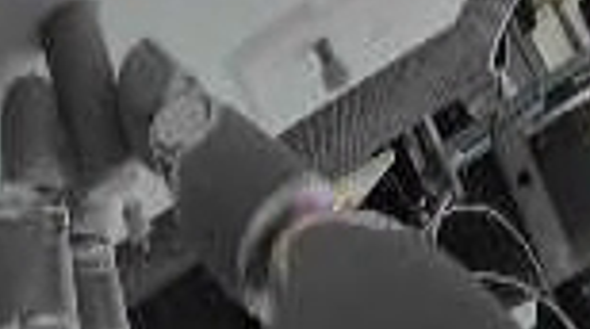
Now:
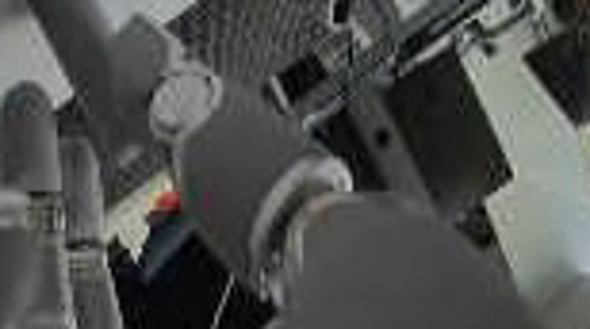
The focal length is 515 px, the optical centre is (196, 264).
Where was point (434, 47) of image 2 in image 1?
[576, 99]
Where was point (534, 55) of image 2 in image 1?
out of view
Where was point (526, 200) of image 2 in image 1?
out of view
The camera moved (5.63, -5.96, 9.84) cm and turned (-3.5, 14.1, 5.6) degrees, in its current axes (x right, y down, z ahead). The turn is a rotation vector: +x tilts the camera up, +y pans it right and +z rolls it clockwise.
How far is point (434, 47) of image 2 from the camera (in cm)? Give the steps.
In image 1: (576, 99)
Lens distortion: too large to triangulate
Estimated depth: about 109.9 cm
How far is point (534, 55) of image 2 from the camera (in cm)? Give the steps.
In image 1: out of view, so can't triangulate
Estimated depth: about 232.5 cm
